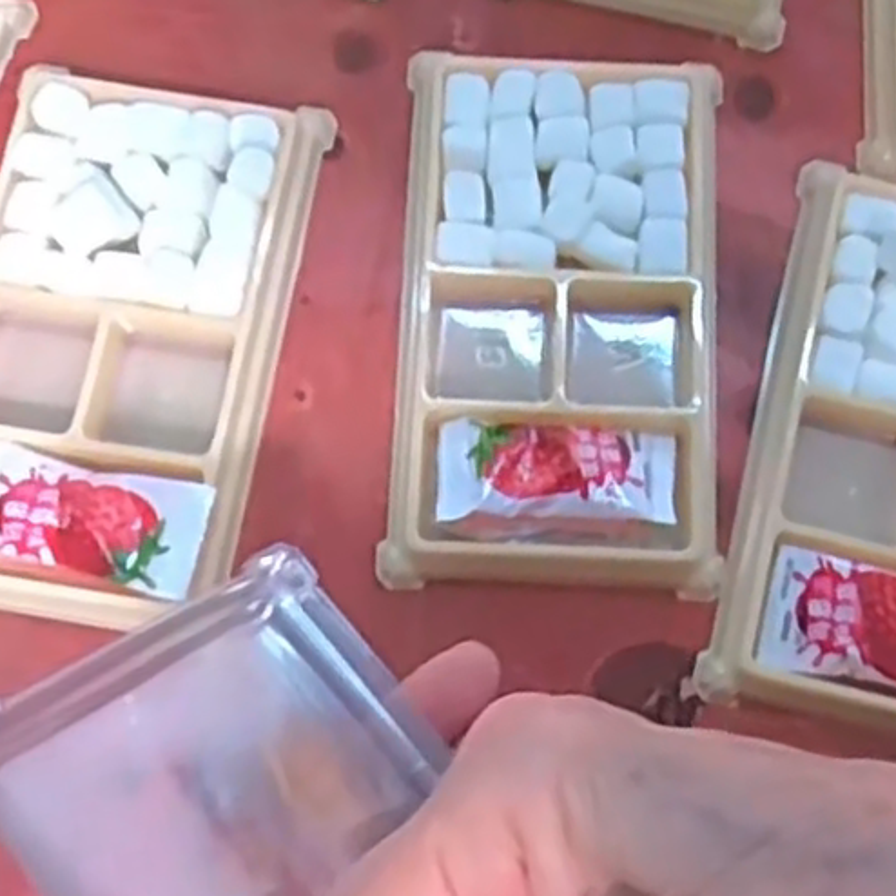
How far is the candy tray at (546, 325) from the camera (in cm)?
28.7
